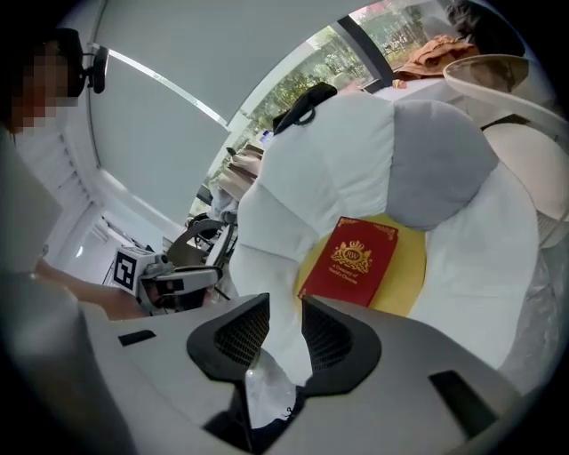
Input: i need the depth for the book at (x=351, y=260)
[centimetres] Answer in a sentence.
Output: The book at (x=351, y=260) appears at a camera distance of 31.2 cm.
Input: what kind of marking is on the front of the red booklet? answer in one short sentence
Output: it has a gold crest with some gold lettering below it.
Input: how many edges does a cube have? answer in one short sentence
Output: a cube has 12 edges.
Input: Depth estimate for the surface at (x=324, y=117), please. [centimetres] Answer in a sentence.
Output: In this image, the depth of the surface at (x=324, y=117) is roughly 29.3 cm.
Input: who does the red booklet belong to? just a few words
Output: can't tell from the photo
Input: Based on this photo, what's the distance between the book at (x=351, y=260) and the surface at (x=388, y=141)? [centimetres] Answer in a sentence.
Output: Measured point to point, the book at (x=351, y=260) and the surface at (x=388, y=141) are 30.7 cm apart.
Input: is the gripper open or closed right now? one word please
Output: open
